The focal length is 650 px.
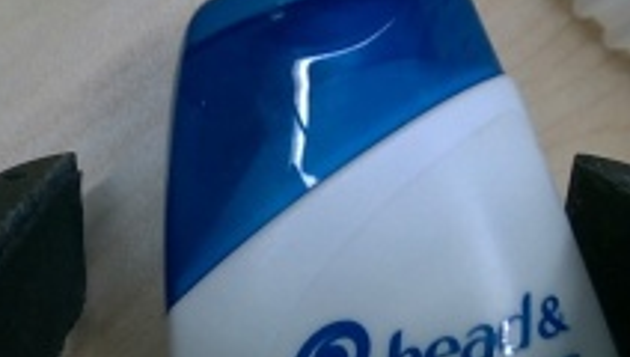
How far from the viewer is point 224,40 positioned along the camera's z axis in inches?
3.17

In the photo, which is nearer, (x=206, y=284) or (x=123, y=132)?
(x=206, y=284)

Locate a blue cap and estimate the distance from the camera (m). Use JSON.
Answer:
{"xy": [334, 72], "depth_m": 0.079}

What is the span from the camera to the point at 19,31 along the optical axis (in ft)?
0.350

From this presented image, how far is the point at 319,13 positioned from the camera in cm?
8.0

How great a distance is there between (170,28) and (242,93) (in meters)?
0.039

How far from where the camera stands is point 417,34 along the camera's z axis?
0.266ft

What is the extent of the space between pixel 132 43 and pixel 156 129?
0.016m

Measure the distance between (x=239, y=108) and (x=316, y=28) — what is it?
14mm

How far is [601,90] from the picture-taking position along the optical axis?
12.1 cm

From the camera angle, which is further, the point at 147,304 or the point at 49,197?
the point at 147,304

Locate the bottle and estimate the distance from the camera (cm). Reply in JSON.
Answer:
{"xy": [408, 284], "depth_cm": 7.6}

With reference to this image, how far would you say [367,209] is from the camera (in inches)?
3.02

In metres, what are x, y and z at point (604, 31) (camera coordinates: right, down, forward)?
(0.051, -0.026, 0.117)

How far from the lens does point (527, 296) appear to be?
7.8cm

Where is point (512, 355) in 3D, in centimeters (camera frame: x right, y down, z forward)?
(2.2, 2.0, 7.6)

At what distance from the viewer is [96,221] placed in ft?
0.340
